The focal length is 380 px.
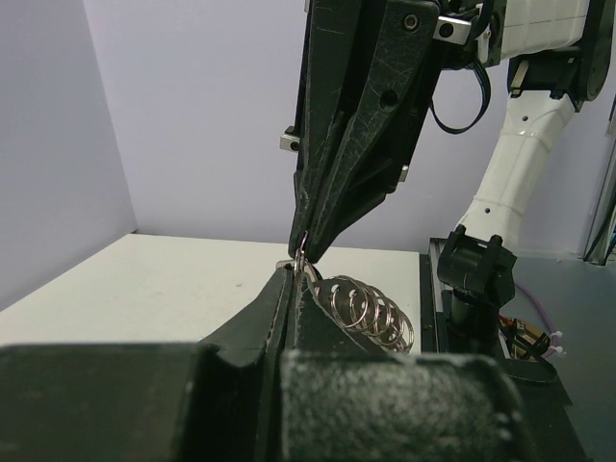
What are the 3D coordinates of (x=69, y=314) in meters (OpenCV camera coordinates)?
(-0.396, 0.132, 0.629)

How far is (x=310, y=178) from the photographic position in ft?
0.561

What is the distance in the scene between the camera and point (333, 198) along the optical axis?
16.9 cm

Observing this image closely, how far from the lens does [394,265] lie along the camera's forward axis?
2.419 feet

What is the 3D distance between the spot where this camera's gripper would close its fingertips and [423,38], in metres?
0.116

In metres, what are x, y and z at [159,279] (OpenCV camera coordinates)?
(-0.282, 0.085, 0.726)

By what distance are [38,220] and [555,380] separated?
883mm

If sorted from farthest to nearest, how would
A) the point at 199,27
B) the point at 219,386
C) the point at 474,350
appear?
the point at 199,27
the point at 474,350
the point at 219,386

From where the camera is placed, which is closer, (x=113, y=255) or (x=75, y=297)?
(x=75, y=297)

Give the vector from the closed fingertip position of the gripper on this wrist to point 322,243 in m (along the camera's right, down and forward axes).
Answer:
(0.013, -0.014, 0.022)

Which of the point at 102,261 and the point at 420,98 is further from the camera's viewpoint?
the point at 102,261

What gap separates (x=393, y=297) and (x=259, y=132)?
1.461 feet

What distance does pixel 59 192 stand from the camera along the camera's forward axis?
2.503ft

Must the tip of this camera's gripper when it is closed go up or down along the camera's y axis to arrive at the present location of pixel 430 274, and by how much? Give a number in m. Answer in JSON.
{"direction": "down", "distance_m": 0.056}

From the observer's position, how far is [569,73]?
1.376 ft

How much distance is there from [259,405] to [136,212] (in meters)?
1.032

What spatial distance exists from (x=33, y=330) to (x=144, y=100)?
52.9 cm

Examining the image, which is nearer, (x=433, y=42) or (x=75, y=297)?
(x=433, y=42)

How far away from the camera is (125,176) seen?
945 millimetres

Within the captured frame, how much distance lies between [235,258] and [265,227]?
0.453 ft

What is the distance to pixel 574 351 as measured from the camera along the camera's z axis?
498 mm

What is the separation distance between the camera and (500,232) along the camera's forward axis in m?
0.448

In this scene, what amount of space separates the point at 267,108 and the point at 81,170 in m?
0.426

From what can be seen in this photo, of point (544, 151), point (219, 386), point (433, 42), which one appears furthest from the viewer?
point (544, 151)

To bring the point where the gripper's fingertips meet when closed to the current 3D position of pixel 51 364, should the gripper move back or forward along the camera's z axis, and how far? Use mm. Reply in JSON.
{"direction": "back", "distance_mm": 117}

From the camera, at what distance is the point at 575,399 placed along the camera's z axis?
0.428m

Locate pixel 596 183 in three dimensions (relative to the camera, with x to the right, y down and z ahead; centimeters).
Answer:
(52.7, -9.5, 67.9)
